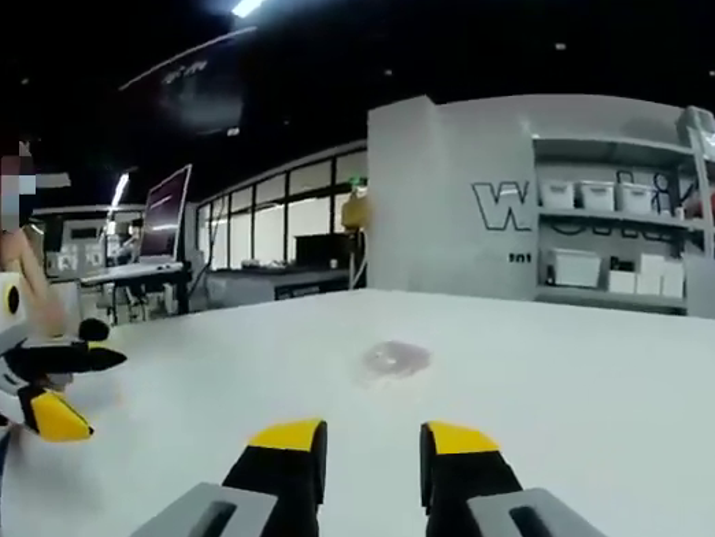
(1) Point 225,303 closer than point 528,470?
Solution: Nope
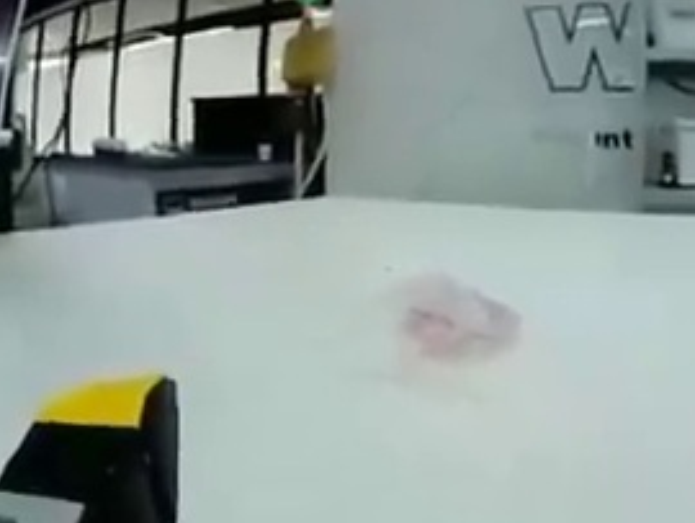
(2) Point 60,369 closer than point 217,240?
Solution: Yep
